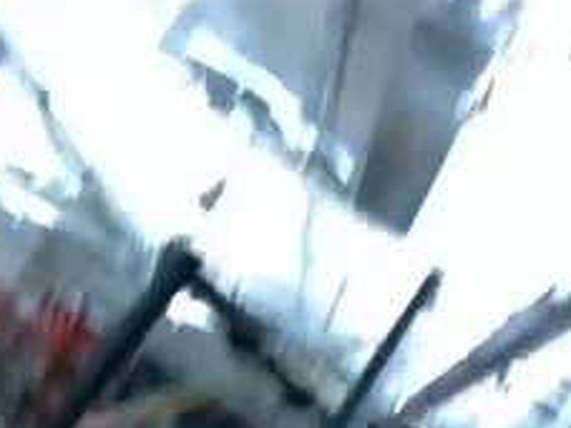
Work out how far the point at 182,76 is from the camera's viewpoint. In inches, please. 158.7
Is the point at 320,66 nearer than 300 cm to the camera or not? No
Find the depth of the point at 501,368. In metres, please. 3.877
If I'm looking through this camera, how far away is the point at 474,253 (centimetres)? 414.9
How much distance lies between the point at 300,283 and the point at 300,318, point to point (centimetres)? 17.7
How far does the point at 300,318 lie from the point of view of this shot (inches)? 164.3
